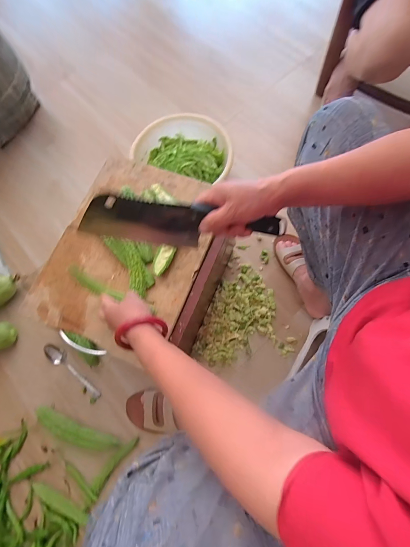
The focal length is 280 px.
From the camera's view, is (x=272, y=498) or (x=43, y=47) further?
(x=43, y=47)

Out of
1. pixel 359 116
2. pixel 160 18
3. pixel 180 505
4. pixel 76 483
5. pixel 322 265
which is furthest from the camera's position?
pixel 160 18

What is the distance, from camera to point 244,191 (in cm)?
34.2

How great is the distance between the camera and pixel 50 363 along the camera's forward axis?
28.38 inches

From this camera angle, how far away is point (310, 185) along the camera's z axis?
34.3 cm

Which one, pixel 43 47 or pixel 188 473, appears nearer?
pixel 188 473

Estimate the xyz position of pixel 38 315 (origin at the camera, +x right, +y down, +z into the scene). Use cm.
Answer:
(-31.4, 7.9, 52.4)

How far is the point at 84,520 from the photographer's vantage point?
0.607 metres

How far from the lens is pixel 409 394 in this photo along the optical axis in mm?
196

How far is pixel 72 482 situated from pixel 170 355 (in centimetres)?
55.7

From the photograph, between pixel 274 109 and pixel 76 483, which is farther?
pixel 274 109

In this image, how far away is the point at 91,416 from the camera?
2.245ft

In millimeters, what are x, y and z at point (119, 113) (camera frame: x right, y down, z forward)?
(-301, -562, 974)

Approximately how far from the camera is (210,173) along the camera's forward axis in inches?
31.06

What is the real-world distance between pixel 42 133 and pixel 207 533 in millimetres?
1200

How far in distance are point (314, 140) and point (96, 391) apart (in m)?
0.726

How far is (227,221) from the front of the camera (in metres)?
0.362

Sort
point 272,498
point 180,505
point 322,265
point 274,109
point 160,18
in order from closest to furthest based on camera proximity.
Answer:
point 272,498 → point 180,505 → point 322,265 → point 274,109 → point 160,18

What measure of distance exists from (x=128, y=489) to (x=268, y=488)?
0.504ft

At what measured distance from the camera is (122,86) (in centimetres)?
100.8

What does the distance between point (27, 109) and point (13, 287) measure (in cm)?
61.4

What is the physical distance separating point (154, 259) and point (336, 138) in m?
0.364

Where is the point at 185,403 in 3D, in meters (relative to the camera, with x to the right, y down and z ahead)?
(-0.022, 0.143, 0.305)
